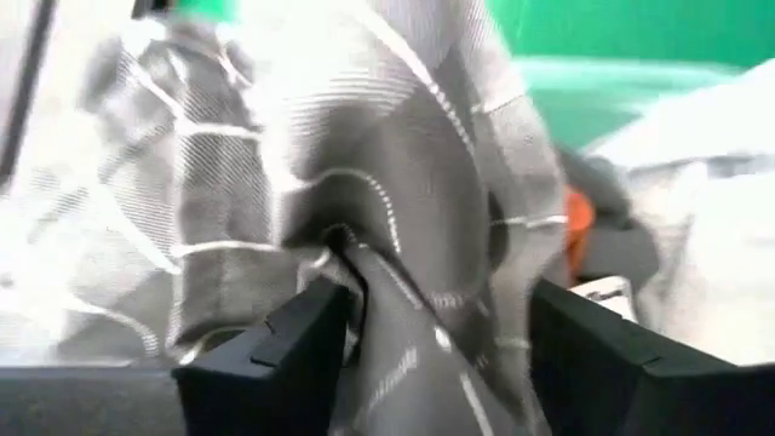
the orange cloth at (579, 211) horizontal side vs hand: Right
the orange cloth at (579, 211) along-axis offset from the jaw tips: 2.5 cm
